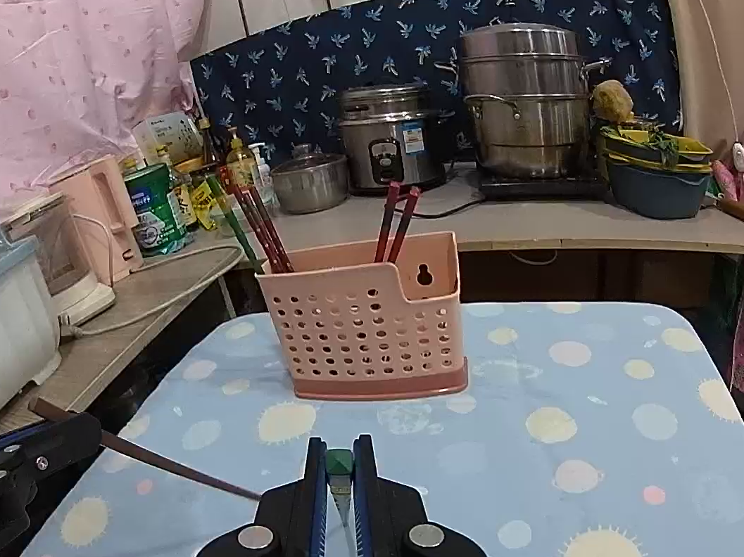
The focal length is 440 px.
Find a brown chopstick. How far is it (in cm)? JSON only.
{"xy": [43, 410], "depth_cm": 16.3}
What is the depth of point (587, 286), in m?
0.76
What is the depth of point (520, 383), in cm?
41.0
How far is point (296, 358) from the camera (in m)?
0.46
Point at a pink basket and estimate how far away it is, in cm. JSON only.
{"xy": [364, 327], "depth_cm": 40.3}
